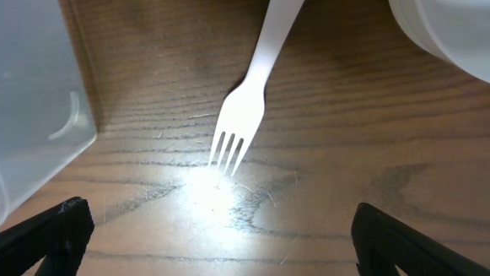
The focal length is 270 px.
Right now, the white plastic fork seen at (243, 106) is 86 mm from the gripper tips.
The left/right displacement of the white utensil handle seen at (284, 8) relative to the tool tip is 36 mm to the right.
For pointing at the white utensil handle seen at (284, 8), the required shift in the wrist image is up.
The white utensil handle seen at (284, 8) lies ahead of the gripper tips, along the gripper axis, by 88 mm.
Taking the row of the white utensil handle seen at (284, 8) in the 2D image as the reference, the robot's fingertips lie below it.
